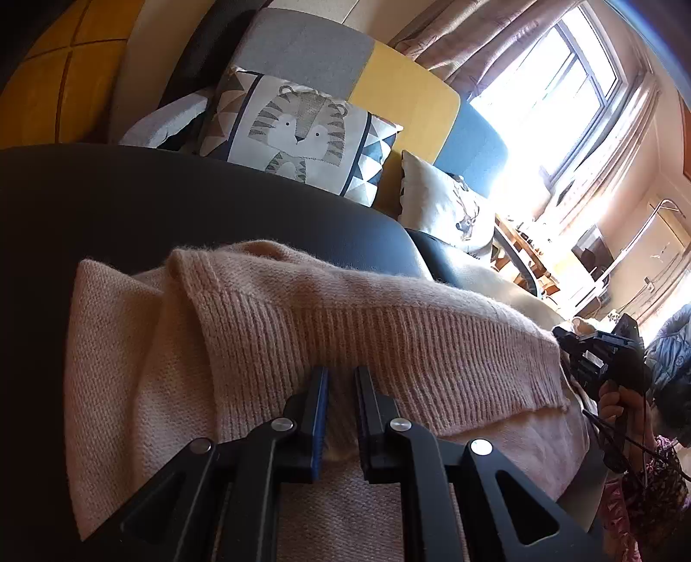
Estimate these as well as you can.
The additional distance from the camera to the pink knit sweater at (x=388, y=329), beyond the point at (x=243, y=368), is 3 centimetres.
The distance of the pink knit sweater at (x=388, y=329) from the point at (x=320, y=117) is about 66 centimetres.
Looking through the camera, the dark padded table at (x=129, y=203) is about 16 centimetres away.
Between the point at (x=320, y=117) and the point at (x=329, y=445), the object deeper in the scene is the point at (x=320, y=117).
Relative to the camera, the point at (x=484, y=472) sits at a depth of 5 centimetres.
Between the point at (x=453, y=209) and the point at (x=324, y=203), the object deeper in the scene is the point at (x=453, y=209).
The camera is separated from the point at (x=531, y=317) by 45 centimetres.
